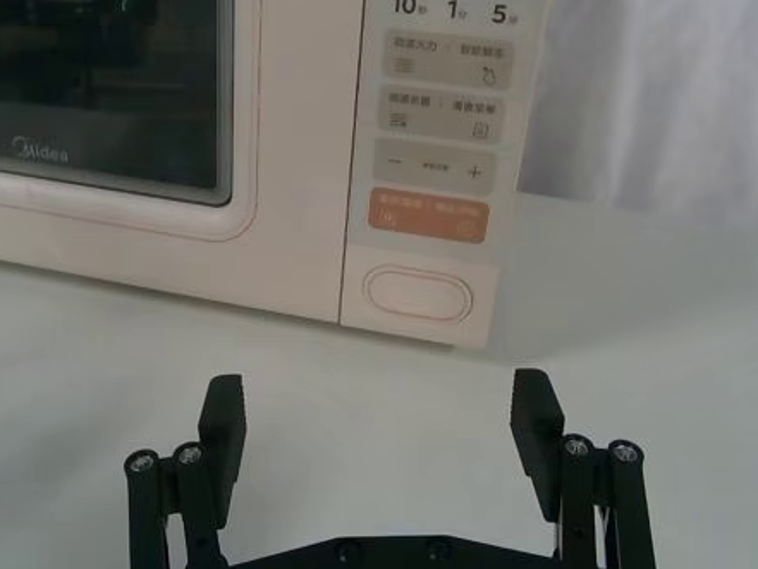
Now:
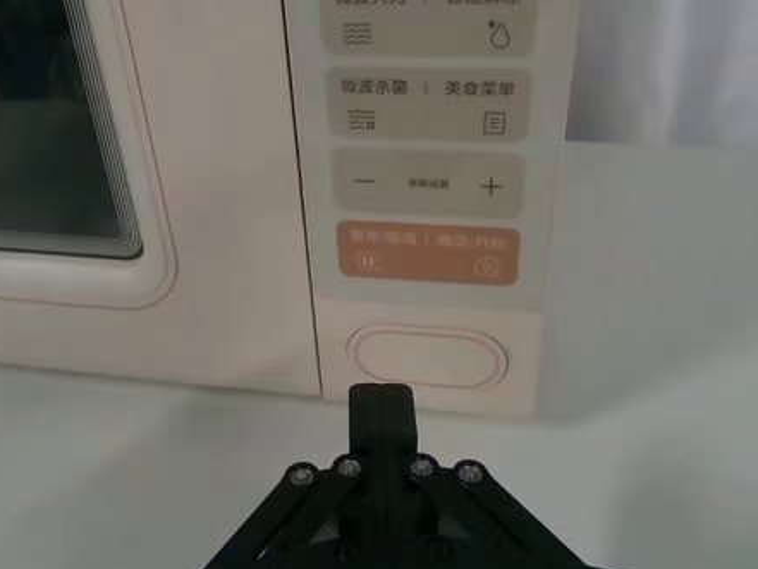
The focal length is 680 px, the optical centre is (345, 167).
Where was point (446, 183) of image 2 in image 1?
[446, 167]
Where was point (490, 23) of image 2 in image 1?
[484, 68]
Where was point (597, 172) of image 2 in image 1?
[553, 217]
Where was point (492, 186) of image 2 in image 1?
[475, 172]
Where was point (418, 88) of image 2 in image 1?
[436, 103]
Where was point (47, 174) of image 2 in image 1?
[175, 138]
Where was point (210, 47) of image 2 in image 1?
[310, 63]
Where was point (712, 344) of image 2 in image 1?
[620, 332]
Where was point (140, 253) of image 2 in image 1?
[228, 201]
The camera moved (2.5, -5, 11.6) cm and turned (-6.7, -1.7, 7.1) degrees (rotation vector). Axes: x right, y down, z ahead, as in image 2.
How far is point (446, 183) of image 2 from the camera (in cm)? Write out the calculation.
Match in image 1: (446, 167)
Lens distortion: small
Corrected for the turn = (446, 167) rotated by (6.7, 1.7, -7.1) degrees = (462, 73)
Shift in y = 73 - 183 = -110 px
Pixels from centre = 73 - 167 = -94 px
Depth = (focal length * move down - pixels from centre * move ahead) / shift = (680 * (-5) - (-94) * 11.6) / (-110) = (-3400 - (-1090.4)) / (-110) = -2309.6 / (-110) = 21.0 cm
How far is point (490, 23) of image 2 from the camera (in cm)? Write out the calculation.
Match in image 1: (484, 68)
Lens distortion: small
Corrected for the turn = (484, 68) rotated by (6.7, 1.7, -7.1) degrees = (490, -34)
Shift in y = -34 - 23 = -57 px
Pixels from centre = -34 - 167 = -201 px
Depth = (focal length * move down - pixels from centre * move ahead) / shift = (680 * (-5) - (-201) * 11.6) / (-57) = (-3400 - (-2331.6)) / (-57) = -1068.4 / (-57) = 18.7 cm
